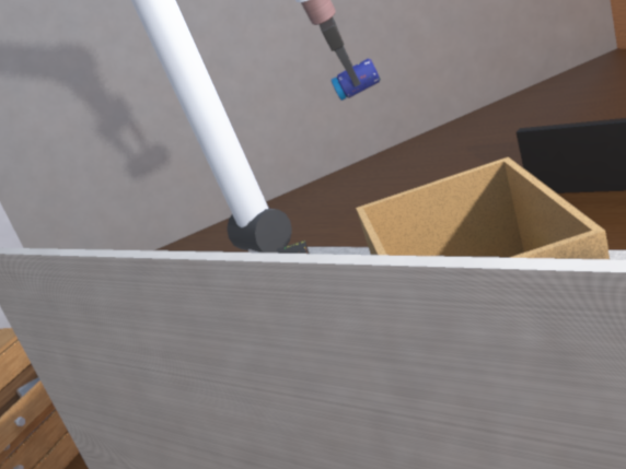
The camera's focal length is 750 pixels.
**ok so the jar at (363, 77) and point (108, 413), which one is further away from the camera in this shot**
The jar at (363, 77).

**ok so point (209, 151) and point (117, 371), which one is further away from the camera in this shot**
Point (209, 151).

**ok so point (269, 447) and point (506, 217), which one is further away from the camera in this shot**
Point (506, 217).

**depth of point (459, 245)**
4.8 feet.

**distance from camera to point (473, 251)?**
4.8 feet.

